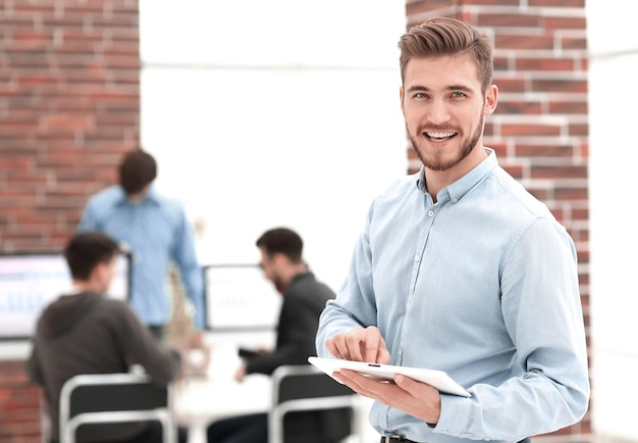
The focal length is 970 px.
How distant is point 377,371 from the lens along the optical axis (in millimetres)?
1465

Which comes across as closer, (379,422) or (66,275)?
(379,422)

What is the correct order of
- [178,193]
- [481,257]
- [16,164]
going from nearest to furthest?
[481,257], [16,164], [178,193]

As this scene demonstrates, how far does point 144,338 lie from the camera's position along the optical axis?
3590 mm

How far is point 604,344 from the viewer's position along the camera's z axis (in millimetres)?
5863

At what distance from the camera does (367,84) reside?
23.2 feet

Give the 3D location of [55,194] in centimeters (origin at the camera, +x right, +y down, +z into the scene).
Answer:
(-143, -15, 527)

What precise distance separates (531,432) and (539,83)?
67.8 inches

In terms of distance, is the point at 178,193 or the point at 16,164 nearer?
the point at 16,164

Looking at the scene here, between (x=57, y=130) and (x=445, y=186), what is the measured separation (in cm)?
390

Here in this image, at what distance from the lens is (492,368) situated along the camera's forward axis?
1.63m

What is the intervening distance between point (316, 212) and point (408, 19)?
392 centimetres

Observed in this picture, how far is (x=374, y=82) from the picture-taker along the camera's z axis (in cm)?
709

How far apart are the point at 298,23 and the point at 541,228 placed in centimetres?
554

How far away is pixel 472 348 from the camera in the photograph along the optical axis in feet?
5.30

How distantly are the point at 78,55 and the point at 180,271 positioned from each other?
141 centimetres

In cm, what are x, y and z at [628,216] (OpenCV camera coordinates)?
(177, -3, 555)

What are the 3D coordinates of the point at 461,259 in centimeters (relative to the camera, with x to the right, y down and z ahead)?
(24, 6, 162)

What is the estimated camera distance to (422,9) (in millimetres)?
3018

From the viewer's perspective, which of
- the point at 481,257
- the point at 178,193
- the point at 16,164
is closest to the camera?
the point at 481,257

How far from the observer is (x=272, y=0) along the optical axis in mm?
6762

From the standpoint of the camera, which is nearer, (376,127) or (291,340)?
(291,340)

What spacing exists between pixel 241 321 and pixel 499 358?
2974 millimetres
